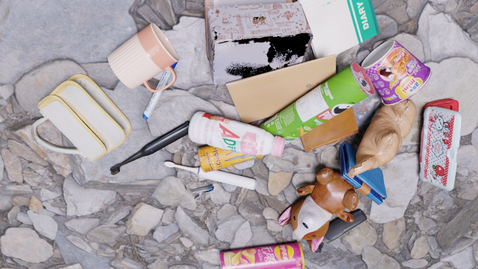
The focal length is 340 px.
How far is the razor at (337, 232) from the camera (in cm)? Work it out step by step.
Edges: (315, 251), (366, 215)
True size across the line of sight ≈ 16.1 cm
Size in pixels = √((366 - 315)² + (251 - 215)²) = 62 px
Depth = focal length · true size / size in pixels = 340 · 16.1 / 62 = 88.3 cm
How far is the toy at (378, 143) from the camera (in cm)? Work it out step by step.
Edges: (406, 100), (362, 172)
True size across the line of sight ≈ 17.9 cm
Size in pixels = √((406 - 362)² + (172 - 100)²) = 84 px
Depth = focal length · true size / size in pixels = 340 · 17.9 / 84 = 72.5 cm
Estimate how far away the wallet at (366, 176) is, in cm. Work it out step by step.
Edges: (340, 157), (386, 195)
True size across the line of sight ≈ 13.9 cm
Size in pixels = √((386 - 340)² + (195 - 157)²) = 60 px
Depth = focal length · true size / size in pixels = 340 · 13.9 / 60 = 78.8 cm
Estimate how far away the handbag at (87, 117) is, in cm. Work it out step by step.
Edges: (52, 91), (107, 153)
True size across the line of sight ≈ 17.2 cm
Size in pixels = √((107 - 52)² + (153 - 91)²) = 83 px
Depth = focal length · true size / size in pixels = 340 · 17.2 / 83 = 70.5 cm
